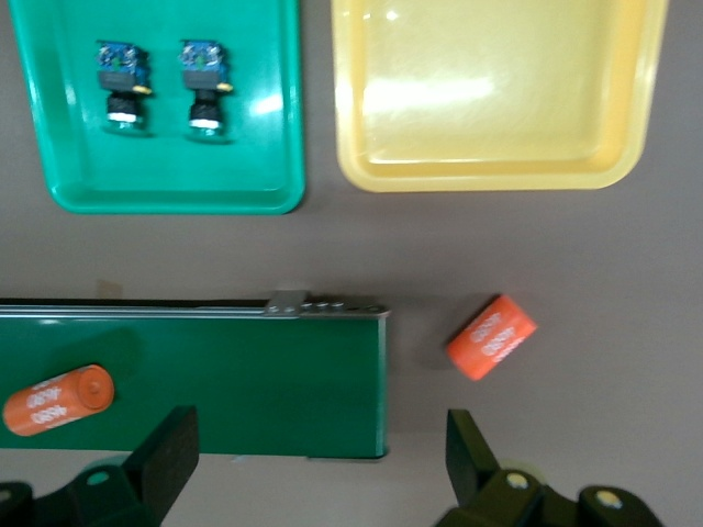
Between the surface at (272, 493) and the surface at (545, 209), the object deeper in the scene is the surface at (272, 493).
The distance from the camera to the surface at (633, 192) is 40.1cm.
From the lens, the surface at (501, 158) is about 40.0cm away.
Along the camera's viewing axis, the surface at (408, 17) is 37.0cm out.
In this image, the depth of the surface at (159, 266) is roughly 45.1cm.
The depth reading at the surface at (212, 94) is 38.2cm.
